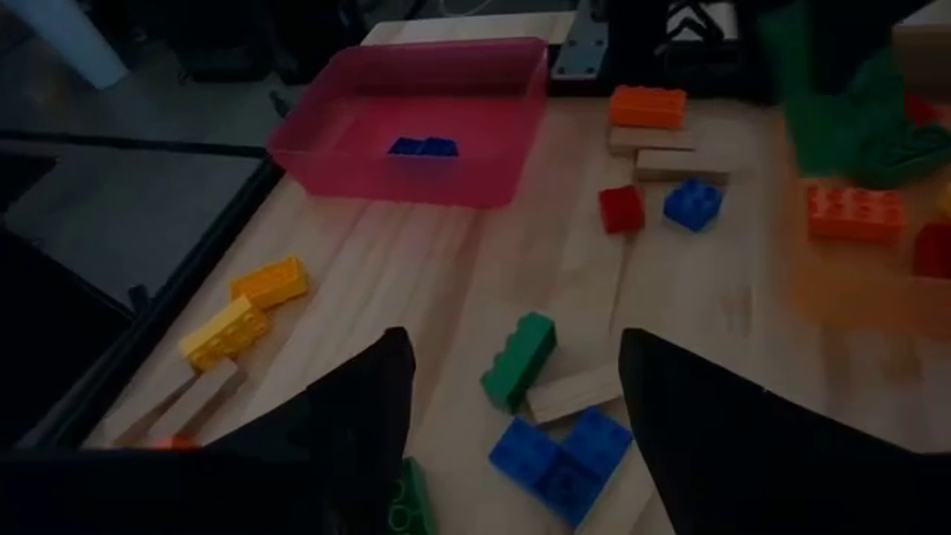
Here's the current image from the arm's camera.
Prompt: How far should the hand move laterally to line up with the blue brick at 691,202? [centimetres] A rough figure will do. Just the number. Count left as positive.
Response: -16

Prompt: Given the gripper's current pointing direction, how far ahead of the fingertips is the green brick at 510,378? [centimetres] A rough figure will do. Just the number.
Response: 17

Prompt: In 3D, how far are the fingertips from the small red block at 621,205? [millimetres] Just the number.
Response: 310

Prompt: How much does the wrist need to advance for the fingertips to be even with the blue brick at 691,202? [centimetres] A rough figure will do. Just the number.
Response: 28

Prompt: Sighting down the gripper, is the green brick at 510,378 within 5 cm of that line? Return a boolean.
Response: false

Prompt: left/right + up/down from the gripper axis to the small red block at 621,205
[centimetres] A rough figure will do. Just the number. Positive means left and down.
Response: (-11, 3)

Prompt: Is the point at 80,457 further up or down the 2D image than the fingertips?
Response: down

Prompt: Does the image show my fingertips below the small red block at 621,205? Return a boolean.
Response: true

